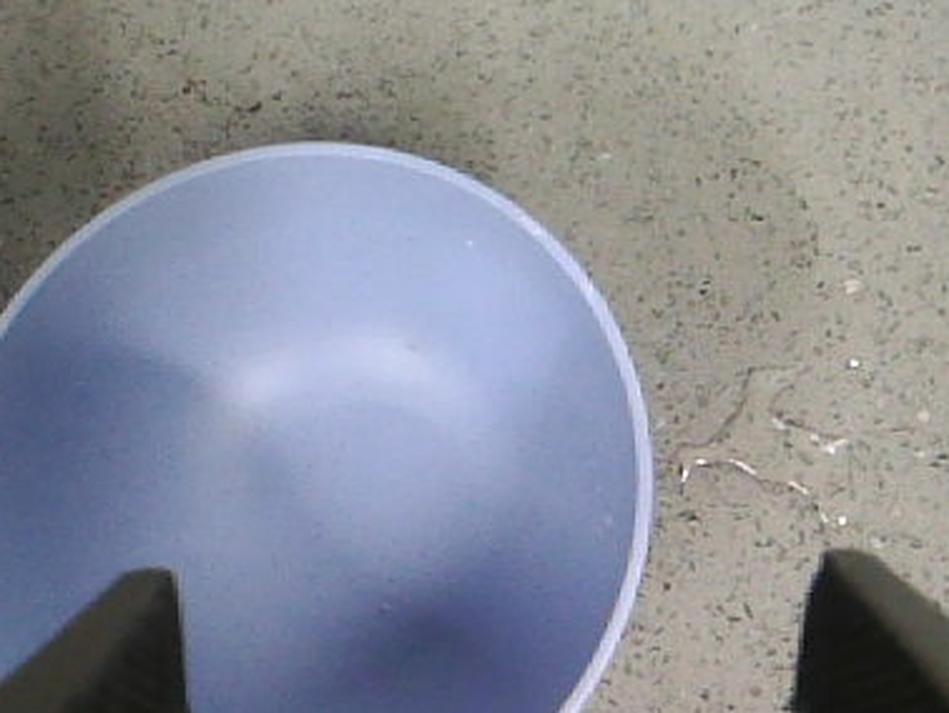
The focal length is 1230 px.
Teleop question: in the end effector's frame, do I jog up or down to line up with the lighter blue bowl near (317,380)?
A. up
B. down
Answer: B
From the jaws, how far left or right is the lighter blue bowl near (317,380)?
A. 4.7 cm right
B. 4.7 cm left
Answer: B
